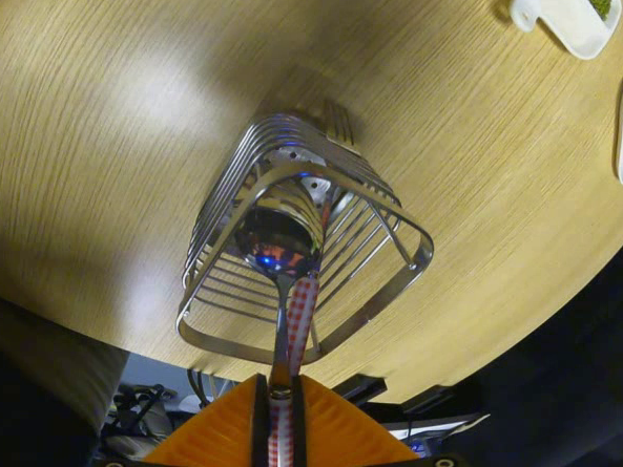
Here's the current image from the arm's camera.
Looking at this photo, what's the depth of the point at (525, 377)? No need to be exact.
=> 63 centimeters
Let me know the depth of the point at (270, 4). No need to be exact.
=> 14 centimeters
Relative to the camera, is the point at (431, 395) farther off than the point at (209, 356)?
=> yep
the depth at the round wooden table at pixel (104, 163)? No need to be exact.
=> 18 centimeters
Quick check: how far is the round wooden table at pixel (104, 163) from the point at (536, 132)? No need to be exact.
=> 29 centimeters
Work out how far the point at (255, 438) is from the camera's viewpoint. No need to be exact.
=> 9 centimeters
From this vantage point, how far off is the point at (536, 132)? No need to be exact.
=> 20 centimeters
Give me the range from the camera to the point at (391, 142). No need to be exact.
=> 20 centimeters
